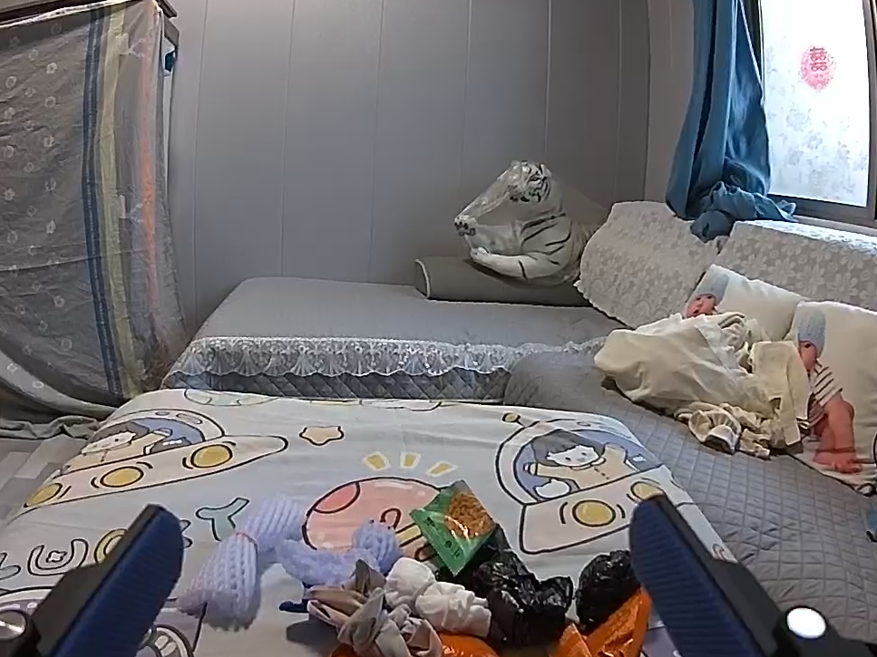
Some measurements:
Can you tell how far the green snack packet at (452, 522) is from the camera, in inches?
18.3 in from the camera.
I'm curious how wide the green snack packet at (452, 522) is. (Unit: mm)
roughly 56 mm
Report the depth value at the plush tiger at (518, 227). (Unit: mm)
Roughly 2321 mm.
